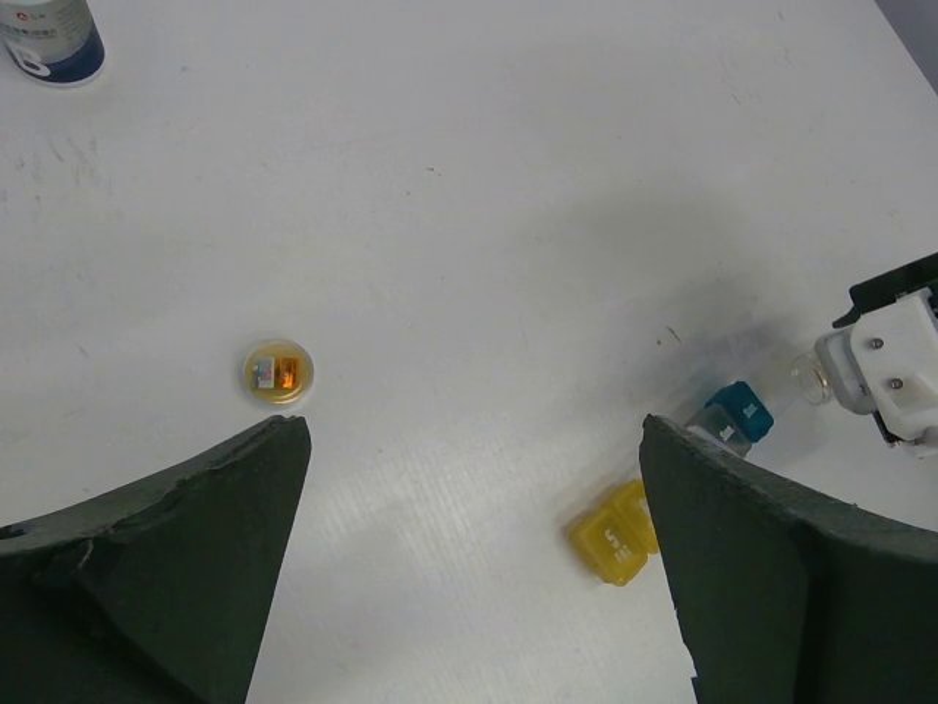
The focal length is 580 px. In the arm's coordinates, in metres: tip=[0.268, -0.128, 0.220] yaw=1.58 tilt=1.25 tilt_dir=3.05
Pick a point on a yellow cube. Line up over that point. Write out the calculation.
Yellow cube: at (604, 541)
Going straight down, the gripper lands at: (372, 507)
Error right in the picture ≈ 0.136 m
Error up in the picture ≈ -0.016 m
Picture right, in the arm's axes = (cos(yaw), sin(yaw)) = (cos(1.58), sin(1.58)) = (-0.009, 1.000)
Picture up, in the arm's axes = (-sin(yaw), cos(yaw)) = (-1.000, -0.009)
Move = error right · picture right + error up · picture up = 0.136 · (-0.009, 1.000) + (-0.016) · (-1.000, -0.009) = (0.015, 0.136) m
Target = tip + move = (0.268, -0.128) + (0.015, 0.136) = (0.283, 0.008) m
Distance to move = √(0.015² + 0.136²) = 0.137 m
Lined up to begin with (within 0.02 m)? 0.137 ≥ 0.02, so no
